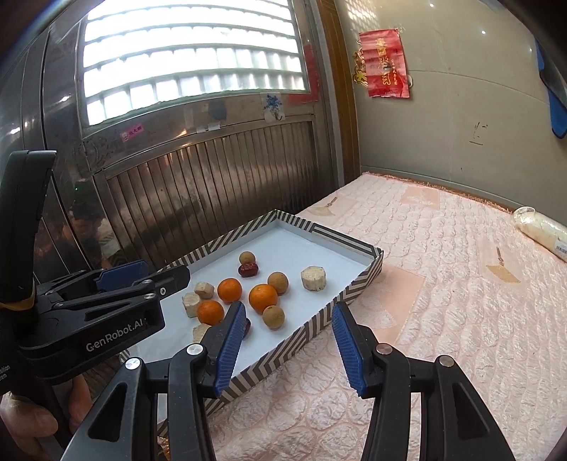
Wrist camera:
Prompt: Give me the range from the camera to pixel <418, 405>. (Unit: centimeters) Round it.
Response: Looks like 13 cm.

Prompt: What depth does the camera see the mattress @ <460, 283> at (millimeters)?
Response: That's 228 mm.

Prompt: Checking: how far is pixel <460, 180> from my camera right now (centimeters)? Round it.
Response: Roughly 55 cm from the viewpoint.

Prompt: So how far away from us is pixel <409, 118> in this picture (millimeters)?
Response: It's roughly 569 mm from the lens.

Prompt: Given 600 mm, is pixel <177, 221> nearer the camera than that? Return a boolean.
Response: True

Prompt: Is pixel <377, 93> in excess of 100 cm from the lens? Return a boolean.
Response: False

